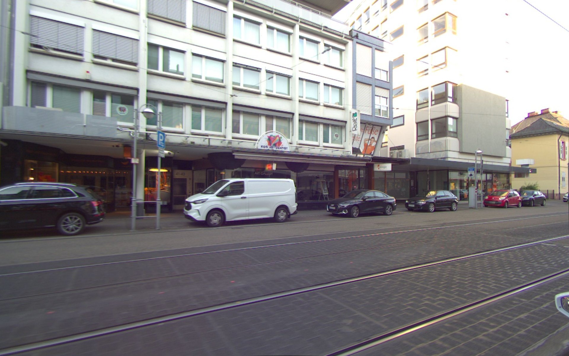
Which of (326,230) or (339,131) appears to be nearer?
(326,230)

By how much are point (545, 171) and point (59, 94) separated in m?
53.9

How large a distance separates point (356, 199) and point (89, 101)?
14.0m

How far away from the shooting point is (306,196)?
22662 mm

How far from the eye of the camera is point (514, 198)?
82.5 feet

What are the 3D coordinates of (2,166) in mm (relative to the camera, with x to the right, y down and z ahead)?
(-11298, -508, 11588)

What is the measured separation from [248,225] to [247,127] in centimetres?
744

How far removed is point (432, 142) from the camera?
94.4ft

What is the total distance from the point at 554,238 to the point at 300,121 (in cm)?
1426

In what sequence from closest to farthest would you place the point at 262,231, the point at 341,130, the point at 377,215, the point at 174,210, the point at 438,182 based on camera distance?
the point at 262,231 < the point at 377,215 < the point at 174,210 < the point at 341,130 < the point at 438,182

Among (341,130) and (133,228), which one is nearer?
(133,228)

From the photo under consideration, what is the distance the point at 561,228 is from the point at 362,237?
24.4ft

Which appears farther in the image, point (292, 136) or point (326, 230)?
point (292, 136)

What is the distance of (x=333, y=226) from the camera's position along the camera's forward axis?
11.3 m

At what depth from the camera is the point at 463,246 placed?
273 inches

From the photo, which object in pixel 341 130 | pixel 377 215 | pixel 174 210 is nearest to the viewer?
pixel 377 215

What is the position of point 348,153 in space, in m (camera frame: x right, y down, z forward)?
(4.45, -1.83, 21.05)

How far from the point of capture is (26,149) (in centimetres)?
1229

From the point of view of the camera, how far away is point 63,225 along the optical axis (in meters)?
9.51

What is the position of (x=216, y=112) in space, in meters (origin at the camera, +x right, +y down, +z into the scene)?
(-4.01, -3.73, 16.76)

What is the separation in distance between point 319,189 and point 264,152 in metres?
7.47

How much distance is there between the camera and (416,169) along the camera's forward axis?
30798 millimetres

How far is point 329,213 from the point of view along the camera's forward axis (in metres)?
16.7
